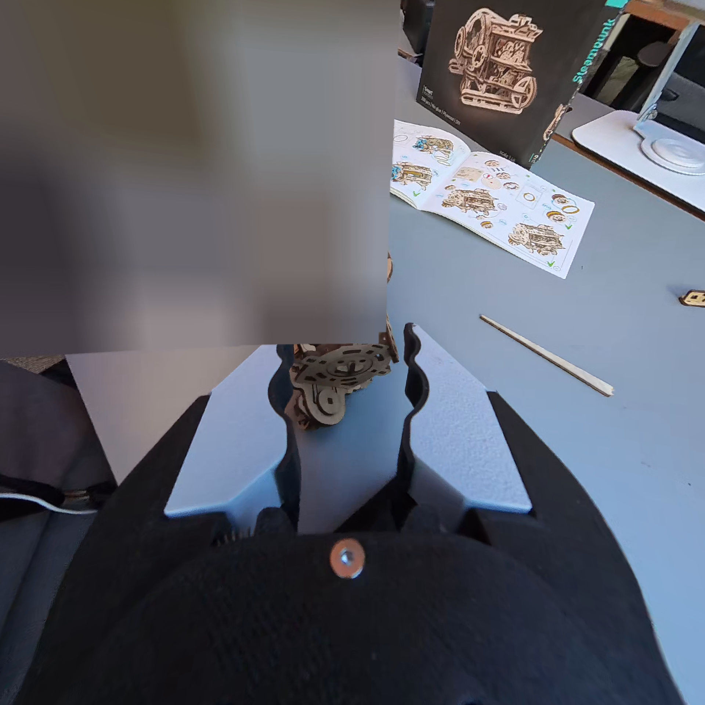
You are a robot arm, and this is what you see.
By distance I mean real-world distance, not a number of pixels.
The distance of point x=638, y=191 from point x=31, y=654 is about 62.6 cm.
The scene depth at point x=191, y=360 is 20.3 cm.
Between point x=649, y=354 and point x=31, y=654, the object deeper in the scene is point x=649, y=354.
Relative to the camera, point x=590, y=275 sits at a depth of 27.3 cm.
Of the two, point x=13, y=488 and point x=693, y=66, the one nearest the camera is point x=13, y=488.
